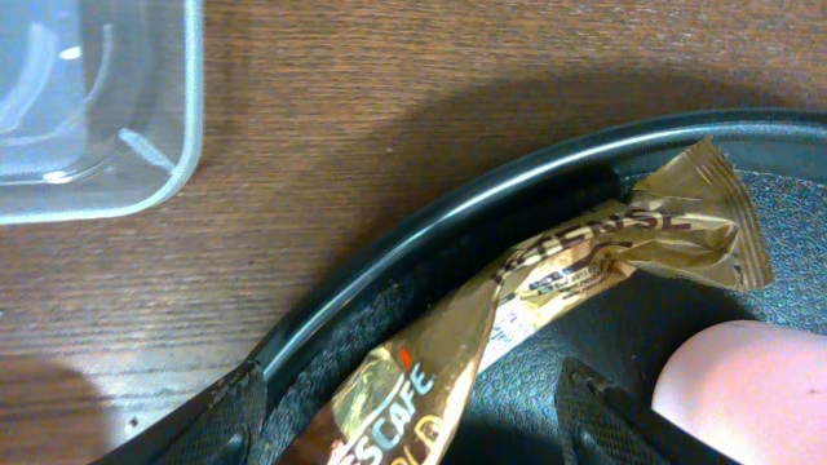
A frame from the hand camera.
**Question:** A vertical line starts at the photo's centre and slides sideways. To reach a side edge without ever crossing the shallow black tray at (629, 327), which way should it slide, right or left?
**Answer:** left

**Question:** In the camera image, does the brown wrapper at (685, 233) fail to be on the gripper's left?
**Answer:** yes

